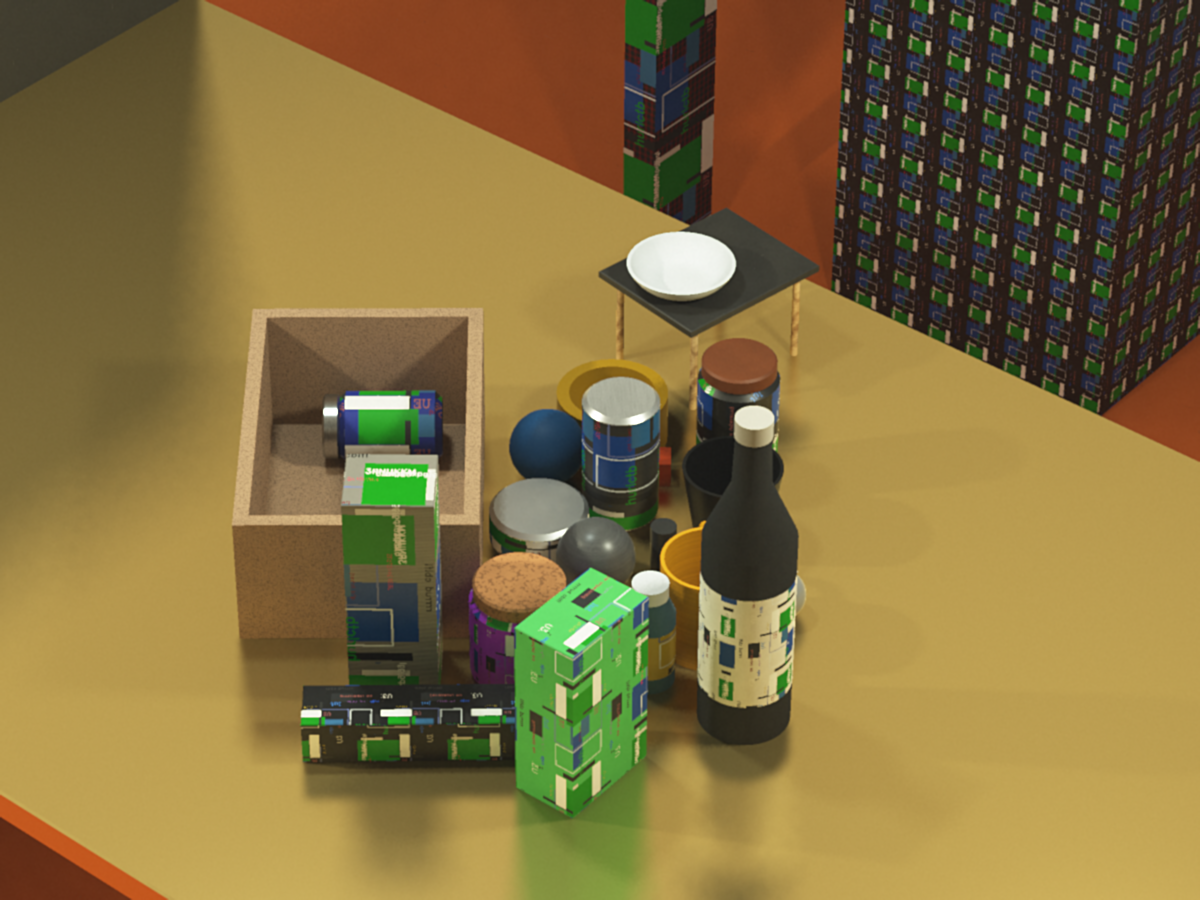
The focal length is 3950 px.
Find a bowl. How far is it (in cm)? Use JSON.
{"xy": [681, 265], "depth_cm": 352.0}
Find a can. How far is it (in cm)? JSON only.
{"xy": [621, 451], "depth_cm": 332.4}
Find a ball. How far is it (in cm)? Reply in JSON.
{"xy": [596, 550], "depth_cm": 327.0}
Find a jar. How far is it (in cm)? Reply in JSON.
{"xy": [382, 423], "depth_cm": 341.2}
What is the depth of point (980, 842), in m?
3.08
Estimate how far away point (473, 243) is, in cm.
372.4
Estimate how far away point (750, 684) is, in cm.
312.9
